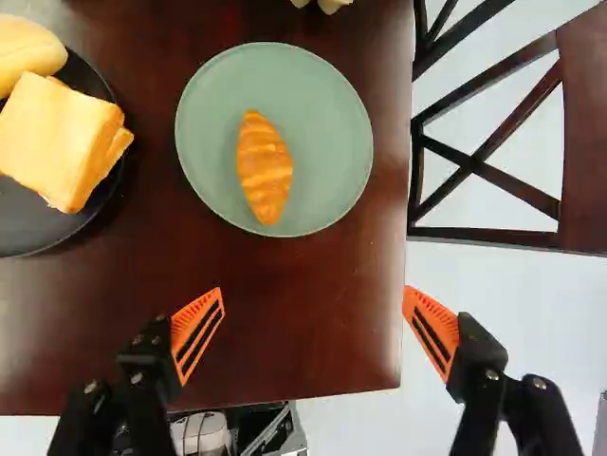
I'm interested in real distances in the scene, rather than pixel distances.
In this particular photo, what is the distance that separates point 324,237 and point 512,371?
5.426 ft

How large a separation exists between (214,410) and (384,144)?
815mm

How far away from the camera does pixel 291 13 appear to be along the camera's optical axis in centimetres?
31.7

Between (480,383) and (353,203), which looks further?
(353,203)

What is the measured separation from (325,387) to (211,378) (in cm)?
15.3

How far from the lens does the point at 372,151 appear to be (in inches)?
12.64

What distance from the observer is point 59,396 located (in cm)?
24.6

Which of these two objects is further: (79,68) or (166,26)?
(166,26)

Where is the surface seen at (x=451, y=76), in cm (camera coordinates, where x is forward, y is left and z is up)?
(120.2, -75.5, 86.7)

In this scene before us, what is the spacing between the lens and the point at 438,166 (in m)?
1.170

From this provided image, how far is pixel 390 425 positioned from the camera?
1147 mm

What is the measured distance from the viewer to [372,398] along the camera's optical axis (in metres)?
1.123

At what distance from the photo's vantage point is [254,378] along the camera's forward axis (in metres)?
0.296

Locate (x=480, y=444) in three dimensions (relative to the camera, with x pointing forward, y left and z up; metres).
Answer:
(0.076, -0.059, -0.072)

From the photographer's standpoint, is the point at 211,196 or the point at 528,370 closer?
the point at 211,196

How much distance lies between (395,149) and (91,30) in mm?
424

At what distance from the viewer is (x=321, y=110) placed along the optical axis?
12.35 inches

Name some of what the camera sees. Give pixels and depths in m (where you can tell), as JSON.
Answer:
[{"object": "tabletop", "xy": [295, 352], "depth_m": 0.309}, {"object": "green plate", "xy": [327, 189], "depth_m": 0.316}, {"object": "black plate", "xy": [30, 237]}, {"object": "bread slices", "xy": [59, 143], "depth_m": 0.213}]
